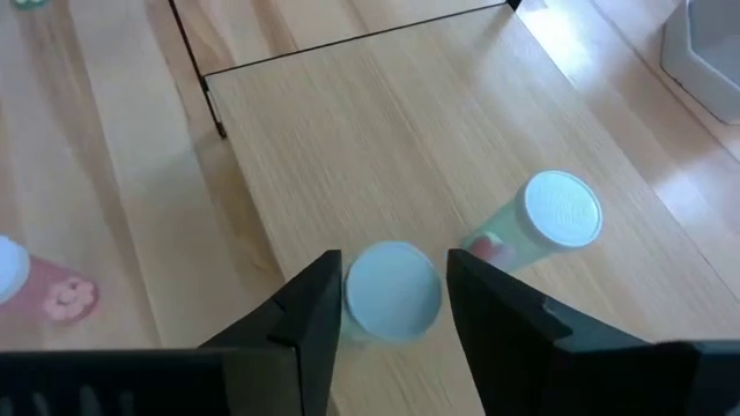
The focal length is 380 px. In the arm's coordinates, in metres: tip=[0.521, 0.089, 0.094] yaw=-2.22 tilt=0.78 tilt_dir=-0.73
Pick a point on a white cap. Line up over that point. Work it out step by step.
White cap: pixel (393, 288)
Spot straight below the gripper: (404, 269)
Gap right in the picture: about -0.004 m
Gap up in the picture: about -0.008 m
Picture right, in the arm's axes = (cos(yaw), sin(yaw)) = (cos(-2.22), sin(-2.22)) = (-0.605, -0.797)
Picture up, in the arm's axes = (-sin(yaw), cos(yaw)) = (0.797, -0.605)
Move = gap right * picture right + gap up * picture up = -0.004 * (-0.605, -0.797) + (-0.008) * (0.797, -0.605) = (-0.004, 0.008) m
Target = tip + move = (0.521, 0.089) + (-0.004, 0.008) = (0.517, 0.097) m
Length of the move = sqrt((-0.004)^2 + 0.008^2) = 0.009 m
Lined up before the move (within 0.02 m)? 0.009 < 0.02, so yes
